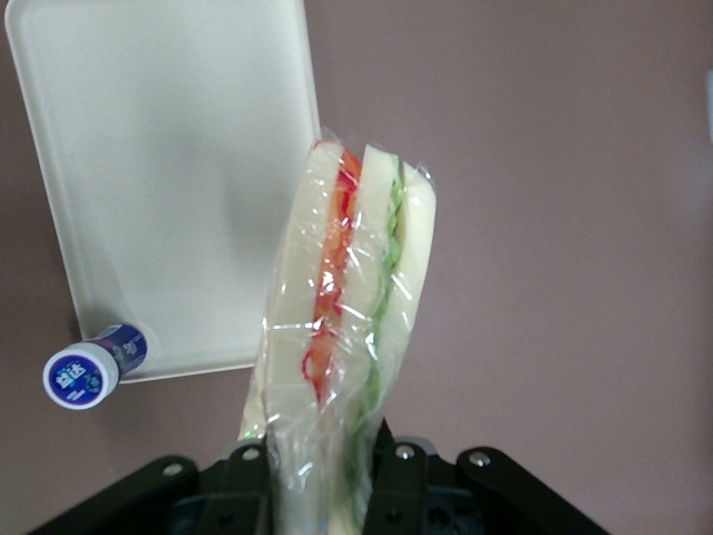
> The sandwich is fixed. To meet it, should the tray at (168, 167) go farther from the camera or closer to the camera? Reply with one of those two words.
closer
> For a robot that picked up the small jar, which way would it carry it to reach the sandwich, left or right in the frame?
right
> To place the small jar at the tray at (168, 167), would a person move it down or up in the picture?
up
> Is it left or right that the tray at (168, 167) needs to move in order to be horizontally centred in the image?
right
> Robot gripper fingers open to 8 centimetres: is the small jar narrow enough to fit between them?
yes
